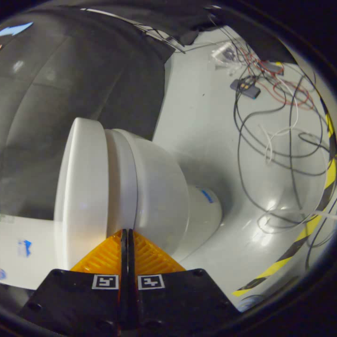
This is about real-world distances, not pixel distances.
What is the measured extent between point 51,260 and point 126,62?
37.87 inches

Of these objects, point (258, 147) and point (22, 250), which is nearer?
point (22, 250)

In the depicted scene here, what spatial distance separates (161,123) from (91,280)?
2.597ft

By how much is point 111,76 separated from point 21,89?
40.6cm

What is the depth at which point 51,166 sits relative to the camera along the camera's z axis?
504 mm

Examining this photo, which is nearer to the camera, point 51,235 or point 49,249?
point 49,249

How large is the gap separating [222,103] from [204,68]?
1.029 feet

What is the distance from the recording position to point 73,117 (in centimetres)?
50.4

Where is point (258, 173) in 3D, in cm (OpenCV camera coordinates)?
(28.0, 1.5, 41.2)

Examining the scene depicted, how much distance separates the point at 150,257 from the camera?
0.312ft

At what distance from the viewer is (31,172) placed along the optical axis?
447 millimetres

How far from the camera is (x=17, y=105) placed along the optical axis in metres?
0.32

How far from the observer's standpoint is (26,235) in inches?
10.47

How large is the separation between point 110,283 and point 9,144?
26.60 inches

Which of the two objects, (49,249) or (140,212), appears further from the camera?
(49,249)

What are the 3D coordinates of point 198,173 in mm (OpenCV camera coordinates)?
(112, 22, 567)

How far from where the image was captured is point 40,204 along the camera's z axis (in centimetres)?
50.0

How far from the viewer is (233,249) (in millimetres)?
383

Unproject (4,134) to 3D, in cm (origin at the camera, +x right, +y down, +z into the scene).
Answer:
(-61.1, -17.1, 31.9)

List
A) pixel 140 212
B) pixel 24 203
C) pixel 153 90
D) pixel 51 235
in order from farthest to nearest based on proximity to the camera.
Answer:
1. pixel 153 90
2. pixel 24 203
3. pixel 51 235
4. pixel 140 212

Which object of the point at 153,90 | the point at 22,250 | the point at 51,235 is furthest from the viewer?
the point at 153,90

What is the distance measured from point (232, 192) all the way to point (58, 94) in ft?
2.49

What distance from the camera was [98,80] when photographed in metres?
0.51
